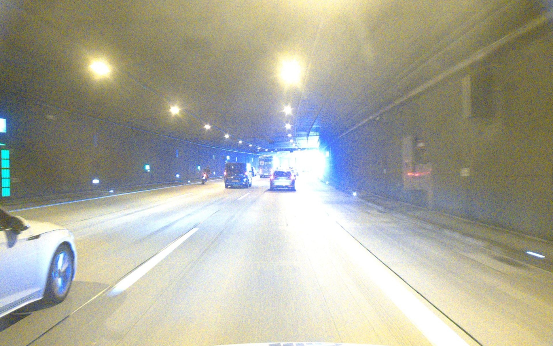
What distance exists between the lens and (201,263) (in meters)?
7.55

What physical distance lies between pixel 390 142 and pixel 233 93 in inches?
312

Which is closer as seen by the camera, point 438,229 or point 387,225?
point 438,229

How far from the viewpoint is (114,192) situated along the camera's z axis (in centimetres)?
2734

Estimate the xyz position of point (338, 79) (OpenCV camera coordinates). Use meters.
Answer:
(2.49, -3.71, 20.08)

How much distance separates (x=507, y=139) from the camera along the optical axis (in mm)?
10654

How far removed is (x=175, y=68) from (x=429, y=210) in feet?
33.5

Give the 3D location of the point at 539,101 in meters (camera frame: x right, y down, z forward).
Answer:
(5.17, -1.32, 9.30)

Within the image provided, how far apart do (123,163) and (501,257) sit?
2815cm

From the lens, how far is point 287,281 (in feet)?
21.2

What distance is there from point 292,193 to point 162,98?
10.3 meters

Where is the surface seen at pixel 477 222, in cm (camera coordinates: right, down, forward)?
(519, 130, 1227)

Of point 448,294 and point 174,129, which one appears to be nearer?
point 448,294

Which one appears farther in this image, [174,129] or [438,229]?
[174,129]

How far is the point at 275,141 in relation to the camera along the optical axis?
65.3 metres

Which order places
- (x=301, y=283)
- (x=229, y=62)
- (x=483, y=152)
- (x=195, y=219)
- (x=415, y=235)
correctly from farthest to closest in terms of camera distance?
(x=229, y=62) → (x=195, y=219) → (x=483, y=152) → (x=415, y=235) → (x=301, y=283)

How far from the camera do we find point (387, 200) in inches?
837

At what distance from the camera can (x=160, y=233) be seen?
1096 cm

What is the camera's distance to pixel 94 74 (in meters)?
17.4

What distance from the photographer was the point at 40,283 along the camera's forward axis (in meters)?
4.68

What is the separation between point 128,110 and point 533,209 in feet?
77.2

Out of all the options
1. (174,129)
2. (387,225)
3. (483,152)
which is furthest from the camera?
(174,129)

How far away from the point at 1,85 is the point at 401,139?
631 inches
